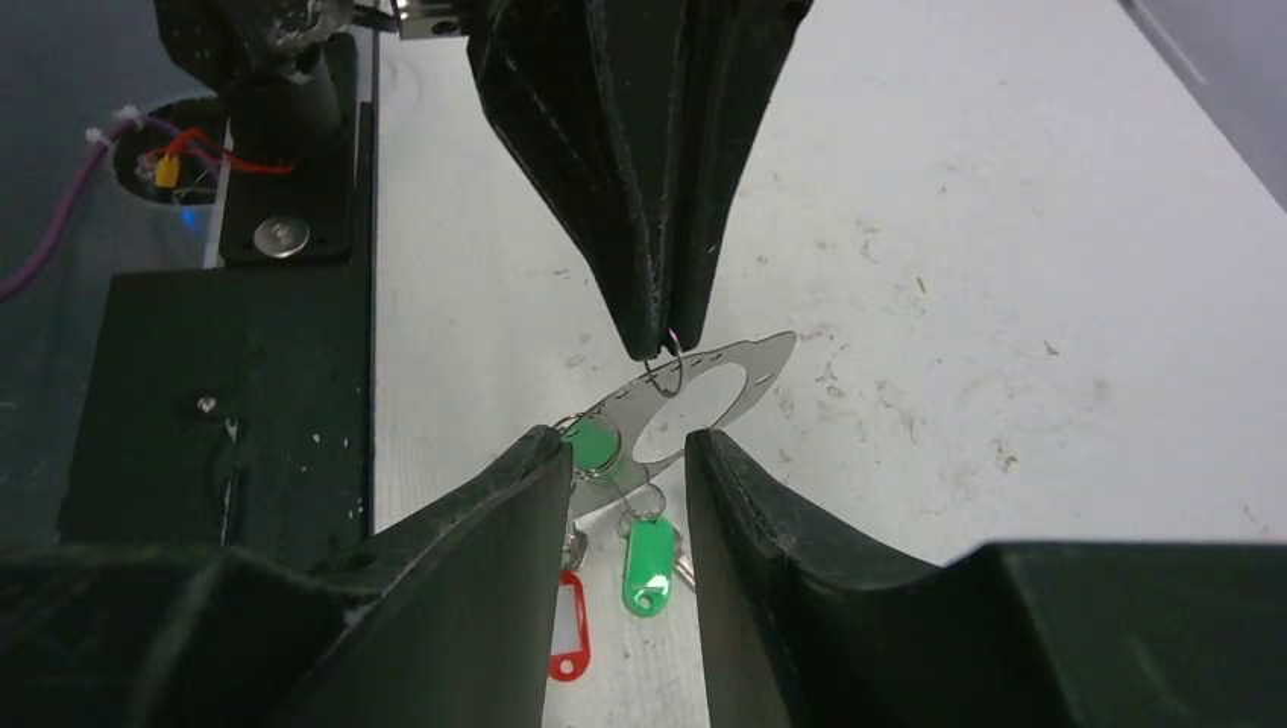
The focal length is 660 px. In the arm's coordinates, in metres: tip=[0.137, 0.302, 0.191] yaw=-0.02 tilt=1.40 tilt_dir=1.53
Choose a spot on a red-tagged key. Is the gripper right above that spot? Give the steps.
Red-tagged key: pixel (569, 637)
Spot straight below the gripper: (579, 603)
Offset right in the image ≈ -0.004 m
Offset up in the image ≈ -0.015 m
Image right, in the arm's axes = (cos(yaw), sin(yaw)) = (cos(-0.02), sin(-0.02)) = (1.000, -0.020)
Image up, in the arm's axes = (-sin(yaw), cos(yaw)) = (0.020, 1.000)
Move = offset right · image right + offset up · image up = -0.004 · (1.000, -0.020) + (-0.015) · (0.020, 1.000) = (-0.004, -0.015) m
Target = tip + move = (0.137, 0.302) + (-0.004, -0.015) = (0.133, 0.287) m
Distance to move = √((-0.004)² + (-0.015)²) = 0.016 m
Lined up (within 0.02 m)? 0.016 < 0.02, so yes
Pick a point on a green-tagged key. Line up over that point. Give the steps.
Green-tagged key: pixel (648, 563)
Spot straight below the gripper: (579, 603)
Offset right in the image ≈ 0.030 m
Offset up in the image ≈ 0.015 m
Image right, in the arm's axes = (cos(yaw), sin(yaw)) = (cos(-0.02), sin(-0.02)) = (1.000, -0.020)
Image up, in the arm's axes = (-sin(yaw), cos(yaw)) = (0.020, 1.000)
Move = offset right · image right + offset up · image up = 0.030 · (1.000, -0.020) + 0.015 · (0.020, 1.000) = (0.030, 0.014) m
Target = tip + move = (0.137, 0.302) + (0.030, 0.014) = (0.167, 0.316) m
Distance to move = √(0.030² + 0.014²) = 0.033 m
Lined up before the move (within 0.02 m)? 0.033 ≥ 0.02, so no
